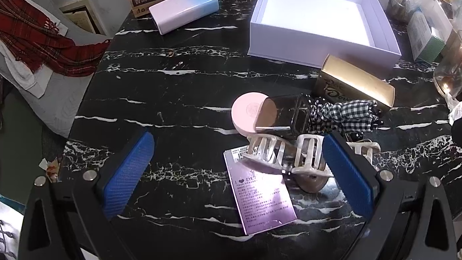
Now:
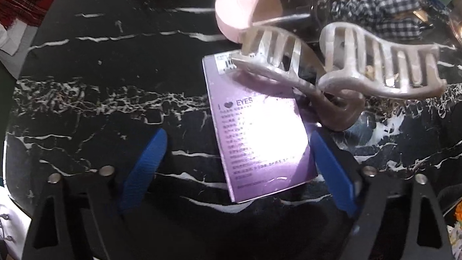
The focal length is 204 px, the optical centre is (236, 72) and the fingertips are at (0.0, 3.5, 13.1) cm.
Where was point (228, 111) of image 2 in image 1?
[241, 184]
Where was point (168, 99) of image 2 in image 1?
[201, 173]
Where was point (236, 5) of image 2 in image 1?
[245, 113]
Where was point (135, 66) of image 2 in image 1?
[176, 149]
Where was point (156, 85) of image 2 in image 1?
[193, 164]
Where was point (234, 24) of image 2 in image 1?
[244, 128]
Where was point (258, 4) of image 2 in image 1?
[261, 111]
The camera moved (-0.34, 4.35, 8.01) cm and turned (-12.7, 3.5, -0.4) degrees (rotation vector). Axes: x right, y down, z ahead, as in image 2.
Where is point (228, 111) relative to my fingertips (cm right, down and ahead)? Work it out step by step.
In image 1: (241, 184)
Lens distortion: too large to triangulate
Depth ≈ 11.6 cm
Right of the camera = (x − centre x) × depth / focal length = (228 − 236) × 11.6 / 204 = -0.5 cm
Down from the camera = (y − centre y) × depth / focal length = (111 − 72) × 11.6 / 204 = 2.2 cm
From the fingertips = (right, down, depth) − fingertips = (-0.5, 2.2, 11.6) − (0.0, 3.5, 13.1) = (-0.5, -1.3, -1.5) cm
If I closed now, would that point be between the fingertips? maybe
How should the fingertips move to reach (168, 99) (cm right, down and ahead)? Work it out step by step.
In image 1: (201, 173)
Lens distortion: large, but it has little effect on this depth
Corrected for the turn = (201, 173) rotated by (12.7, -3.5, 0.4) degrees = (191, 122)
Shift in x = 191 − 168 = 23 px
Pixels from centre = 191 − 236 = -45 px
Depth = (focal length × move right − pixels from centre × move ahead) / shift = (204 × (-0.34) − (-45) × 8.01) / 23 = (-69.36 − (-360.45)) / 23 = 291.09 / 23 = 12.7 cm
Right of the camera ≈ -4.4 cm
Down from the camera ≈ 1.7 cm
From the fingertips = (right, down, depth) − fingertips = (-4.4, 1.7, 12.7) − (0.0, 3.5, 13.1) = (-4.4, -1.8, -0.4) cm
If I closed now, would that point be between the fingertips? maybe
